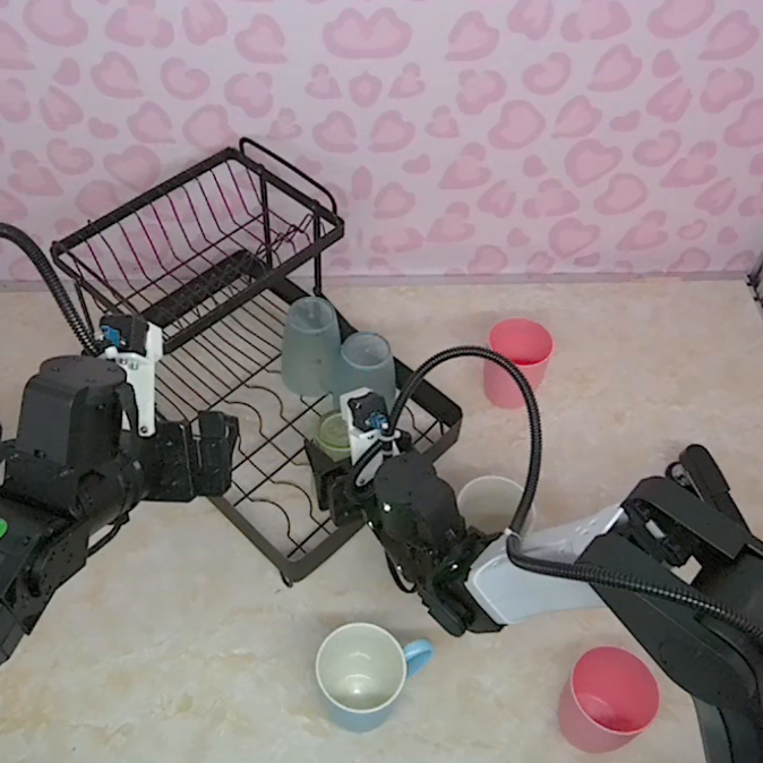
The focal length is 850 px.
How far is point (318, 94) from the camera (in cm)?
104.2
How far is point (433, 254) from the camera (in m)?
1.235
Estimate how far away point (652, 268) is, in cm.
126.0
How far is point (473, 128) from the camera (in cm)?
107.2
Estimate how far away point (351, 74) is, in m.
1.020
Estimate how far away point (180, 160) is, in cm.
109.9
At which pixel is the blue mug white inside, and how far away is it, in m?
(362, 668), 0.876 m
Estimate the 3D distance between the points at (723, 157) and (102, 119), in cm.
80.6
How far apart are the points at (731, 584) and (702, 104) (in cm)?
72.3
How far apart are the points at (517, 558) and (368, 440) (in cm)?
19.3
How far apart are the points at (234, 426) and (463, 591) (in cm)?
24.2
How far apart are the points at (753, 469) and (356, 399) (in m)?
0.546
